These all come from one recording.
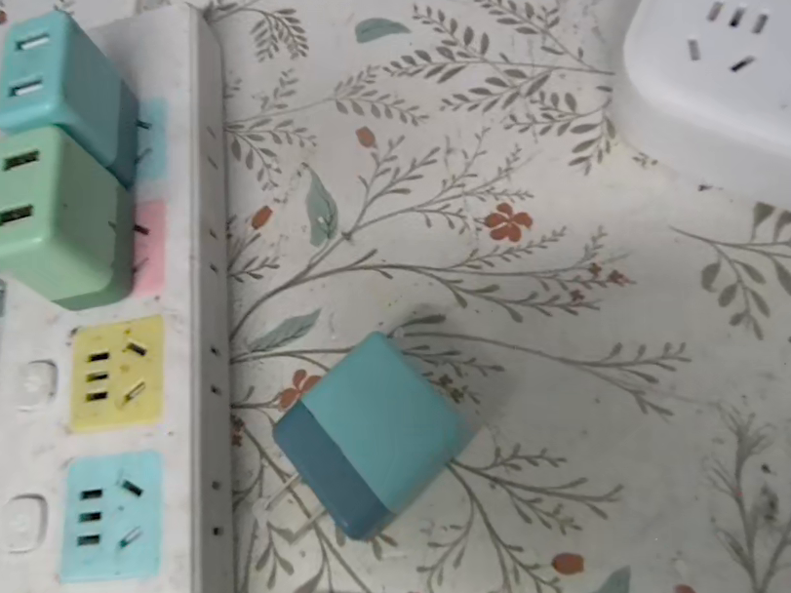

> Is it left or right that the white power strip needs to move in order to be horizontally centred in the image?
right
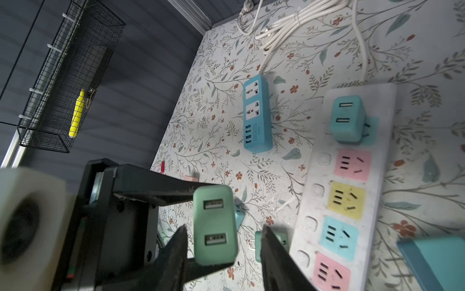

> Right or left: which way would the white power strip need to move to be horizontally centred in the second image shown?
left
